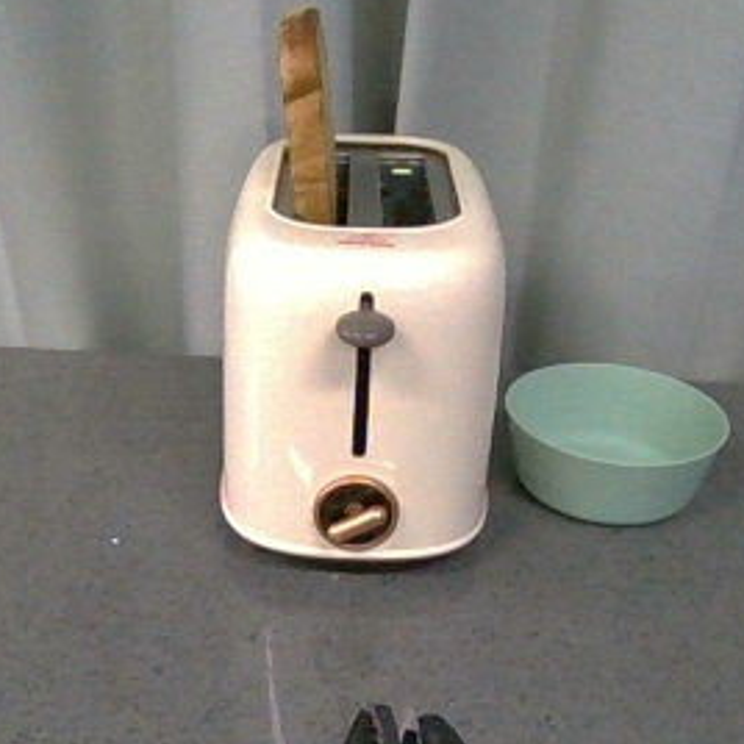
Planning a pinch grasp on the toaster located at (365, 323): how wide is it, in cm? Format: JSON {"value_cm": 12.2}
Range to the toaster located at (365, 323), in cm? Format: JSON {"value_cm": 45.2}
